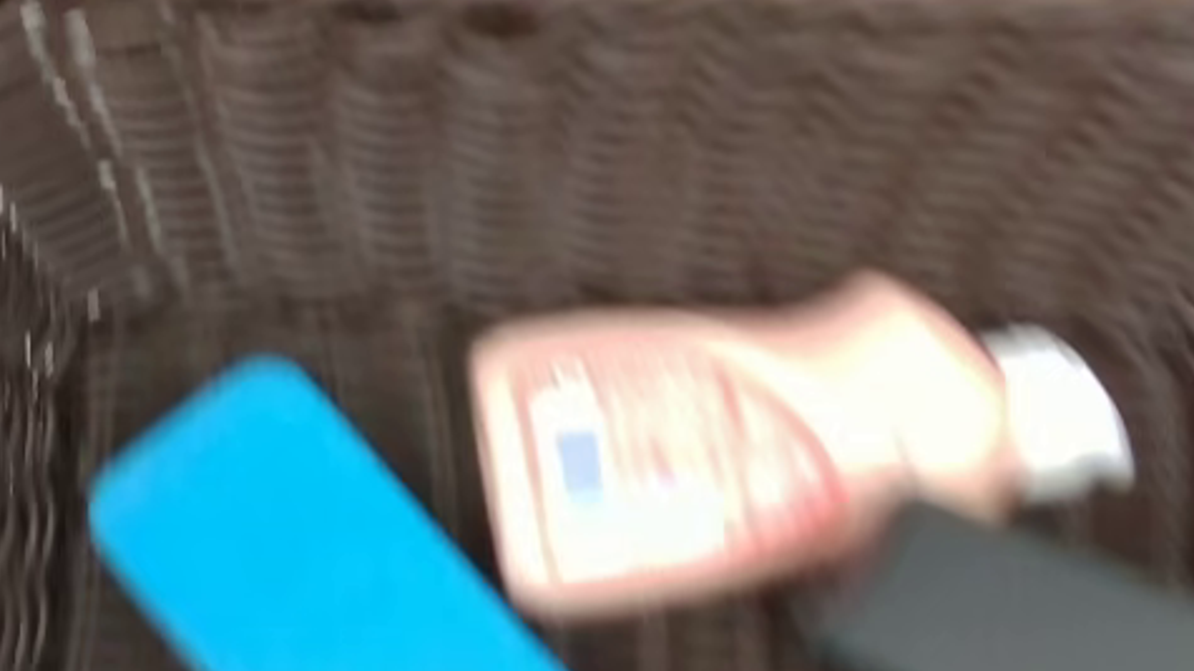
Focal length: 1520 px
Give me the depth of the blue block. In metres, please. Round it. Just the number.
0.27
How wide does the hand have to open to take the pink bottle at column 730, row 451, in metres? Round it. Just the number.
0.05
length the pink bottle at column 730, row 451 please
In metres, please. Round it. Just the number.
0.11
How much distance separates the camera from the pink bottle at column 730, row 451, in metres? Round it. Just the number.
0.27
